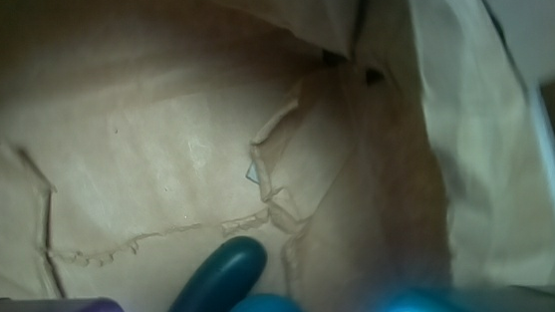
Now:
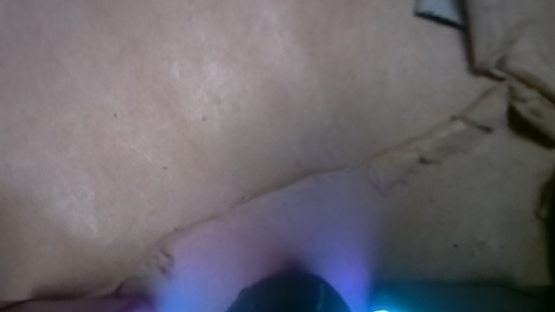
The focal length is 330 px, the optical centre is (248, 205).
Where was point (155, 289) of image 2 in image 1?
[128, 257]
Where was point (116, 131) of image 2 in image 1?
[129, 191]
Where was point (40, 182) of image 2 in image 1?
[91, 203]
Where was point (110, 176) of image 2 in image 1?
[122, 208]
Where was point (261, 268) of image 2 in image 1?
[173, 256]
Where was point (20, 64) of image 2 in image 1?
[97, 156]
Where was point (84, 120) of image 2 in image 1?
[117, 184]
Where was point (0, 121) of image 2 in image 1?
[81, 175]
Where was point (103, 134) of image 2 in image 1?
[123, 191]
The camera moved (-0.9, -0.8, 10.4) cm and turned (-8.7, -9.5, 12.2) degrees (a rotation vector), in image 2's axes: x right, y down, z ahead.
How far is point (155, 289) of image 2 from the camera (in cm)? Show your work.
Match in image 1: (128, 257)
Lens distortion: small
Corrected for the turn = (128, 257) rotated by (8.7, 9.5, -12.2) degrees = (196, 223)
Disparity in y = 223 - 289 = -66 px
Pixels from centre = 223 - 205 = 18 px
Depth = (focal length · move down - pixels from centre · move ahead) / disparity = (330 · (-0.8) - 18 · 10.4) / (-66) = (-264 - 187.2) / (-66) = -451.2 / (-66) = 6.8 cm
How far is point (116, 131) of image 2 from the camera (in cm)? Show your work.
Match in image 1: (129, 191)
Lens distortion: small
Corrected for the turn = (129, 191) rotated by (8.7, 9.5, -12.2) degrees = (181, 161)
Disparity in x = 181 - 116 = 65 px
Pixels from centre = 181 - 248 = -67 px
Depth = (focal length · move right - pixels from centre · move ahead) / disparity = (330 · (-0.9) - (-67) · 10.4) / 65 = (-297 - (-696.8)) / 65 = 399.8 / 65 = 6.2 cm
